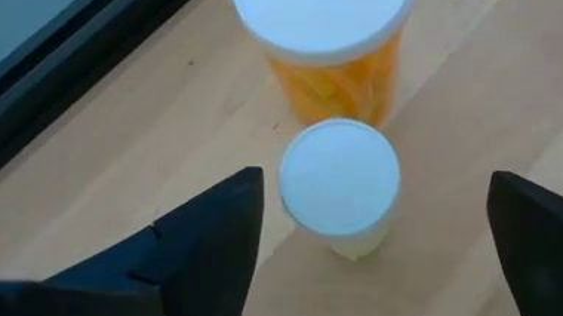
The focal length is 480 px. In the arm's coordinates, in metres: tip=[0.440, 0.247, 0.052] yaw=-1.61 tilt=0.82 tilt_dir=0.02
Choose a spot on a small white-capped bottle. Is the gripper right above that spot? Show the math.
Small white-capped bottle: pixel (341, 184)
Going straight down, the gripper lands at: (379, 194)
Gap right in the picture ≈ -0.008 m
Gap up in the picture ≈ 0.000 m
Picture right, in the arm's axes = (cos(yaw), sin(yaw)) = (cos(-1.61), sin(-1.61)) = (-0.039, -0.999)
Picture up, in the arm's axes = (-sin(yaw), cos(yaw)) = (0.999, -0.039)
Move = gap right × picture right + gap up × picture up = -0.008 × (-0.039, -0.999) + 0.000 × (0.999, -0.039) = (0.000, 0.008) m
Goal = tip + move = (0.440, 0.247) + (0.000, 0.008) = (0.440, 0.255) m
Distance to move = √(0.000² + 0.008²) = 0.008 m
Lined up (within 0.02 m)? 0.008 < 0.02, so yes
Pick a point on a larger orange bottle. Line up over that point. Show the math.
Larger orange bottle: pixel (323, 3)
Going straight down, the gripper lands at: (379, 194)
Gap right in the picture ≈ -0.012 m
Gap up in the picture ≈ 0.044 m
Picture right, in the arm's axes = (cos(yaw), sin(yaw)) = (cos(-1.61), sin(-1.61)) = (-0.039, -0.999)
Picture up, in the arm's axes = (-sin(yaw), cos(yaw)) = (0.999, -0.039)
Move = gap right × picture right + gap up × picture up = -0.012 × (-0.039, -0.999) + 0.044 × (0.999, -0.039) = (0.044, 0.010) m
Goal = tip + move = (0.440, 0.247) + (0.044, 0.010) = (0.484, 0.257) m
Distance to move = √(0.044² + 0.010²) = 0.045 m
Lined up before moving (within 0.02 m)? 0.045 ≥ 0.02, so no
